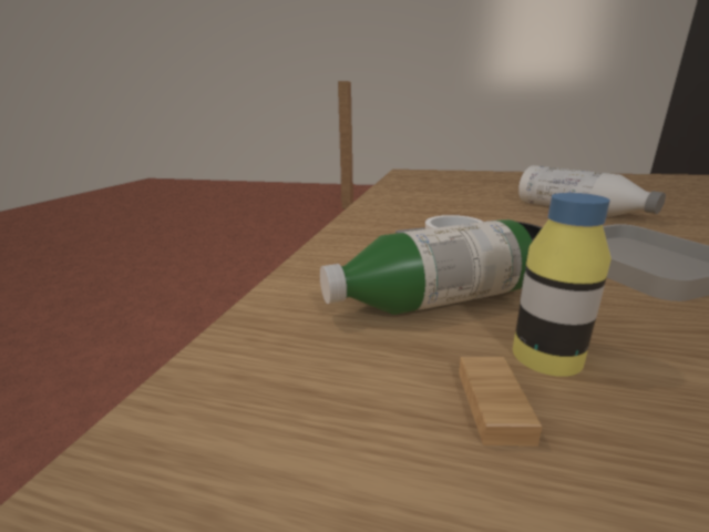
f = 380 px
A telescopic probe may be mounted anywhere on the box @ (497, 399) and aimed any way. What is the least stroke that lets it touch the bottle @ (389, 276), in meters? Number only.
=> 0.064
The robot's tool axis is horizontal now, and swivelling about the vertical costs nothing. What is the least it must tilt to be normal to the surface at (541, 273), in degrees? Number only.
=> 1
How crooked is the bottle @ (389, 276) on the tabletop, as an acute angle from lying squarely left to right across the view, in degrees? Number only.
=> 19
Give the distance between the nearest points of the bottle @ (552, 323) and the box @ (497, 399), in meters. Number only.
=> 0.021
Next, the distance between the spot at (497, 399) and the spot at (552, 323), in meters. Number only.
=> 0.064
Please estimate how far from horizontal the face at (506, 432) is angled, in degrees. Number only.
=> 90
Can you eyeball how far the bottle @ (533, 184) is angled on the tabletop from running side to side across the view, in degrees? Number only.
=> 55
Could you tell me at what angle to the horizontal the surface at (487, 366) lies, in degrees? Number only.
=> 0
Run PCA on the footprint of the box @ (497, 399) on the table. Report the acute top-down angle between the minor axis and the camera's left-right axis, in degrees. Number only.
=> 2
